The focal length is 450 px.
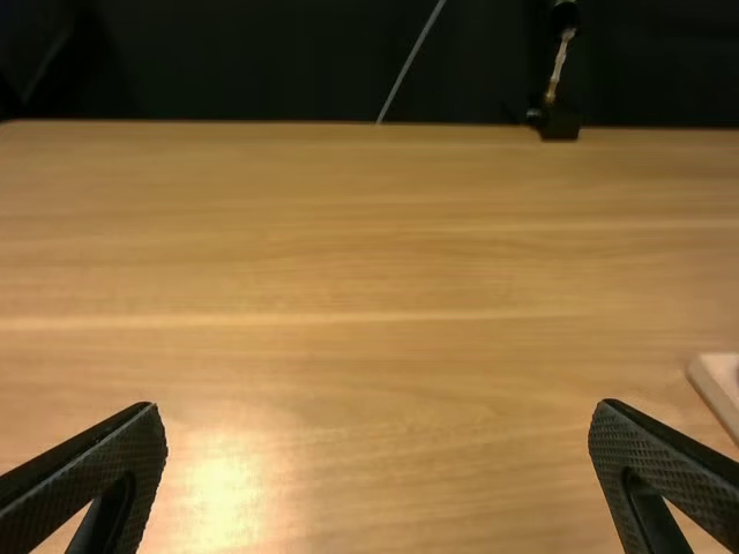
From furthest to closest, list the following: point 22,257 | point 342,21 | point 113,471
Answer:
point 342,21 > point 22,257 > point 113,471

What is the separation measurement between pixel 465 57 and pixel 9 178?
0.543m

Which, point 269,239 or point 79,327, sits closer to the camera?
point 79,327

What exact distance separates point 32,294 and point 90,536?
1.037 ft

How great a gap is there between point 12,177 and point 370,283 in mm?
381

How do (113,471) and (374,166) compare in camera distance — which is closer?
(113,471)

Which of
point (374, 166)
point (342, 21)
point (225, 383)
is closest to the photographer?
point (225, 383)

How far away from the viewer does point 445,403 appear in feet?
0.832

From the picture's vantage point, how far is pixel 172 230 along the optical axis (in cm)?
37.7

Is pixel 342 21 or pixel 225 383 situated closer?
pixel 225 383

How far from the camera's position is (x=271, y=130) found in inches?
21.68

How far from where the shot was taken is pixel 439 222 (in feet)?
1.322

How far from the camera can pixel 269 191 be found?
43.5 cm

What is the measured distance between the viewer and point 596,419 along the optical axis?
0.264 feet

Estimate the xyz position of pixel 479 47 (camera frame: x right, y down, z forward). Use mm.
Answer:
(141, -302, 596)

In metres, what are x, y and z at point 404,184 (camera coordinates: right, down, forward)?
(0.032, -0.091, 0.456)

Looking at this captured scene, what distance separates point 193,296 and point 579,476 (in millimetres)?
260

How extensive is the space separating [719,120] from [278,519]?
0.860 metres

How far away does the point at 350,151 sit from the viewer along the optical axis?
20.13 inches

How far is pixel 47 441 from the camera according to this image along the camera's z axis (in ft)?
0.741

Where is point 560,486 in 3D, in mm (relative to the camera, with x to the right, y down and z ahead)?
(91, 103, 218)

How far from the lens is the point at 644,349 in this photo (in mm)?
292

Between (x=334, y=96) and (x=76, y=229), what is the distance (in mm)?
364
